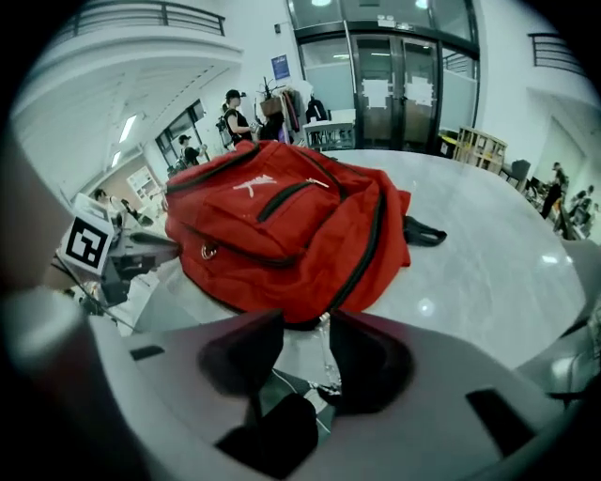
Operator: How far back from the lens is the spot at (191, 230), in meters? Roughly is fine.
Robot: approximately 0.20 m
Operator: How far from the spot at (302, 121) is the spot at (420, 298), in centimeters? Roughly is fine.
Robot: approximately 289 cm
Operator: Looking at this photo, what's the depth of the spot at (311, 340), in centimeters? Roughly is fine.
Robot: approximately 12 cm
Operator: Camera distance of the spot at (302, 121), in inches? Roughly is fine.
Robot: approximately 81 in
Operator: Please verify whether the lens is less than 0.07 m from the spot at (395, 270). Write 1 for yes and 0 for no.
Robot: 0
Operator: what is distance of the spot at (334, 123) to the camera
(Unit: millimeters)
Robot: approximately 1582 mm
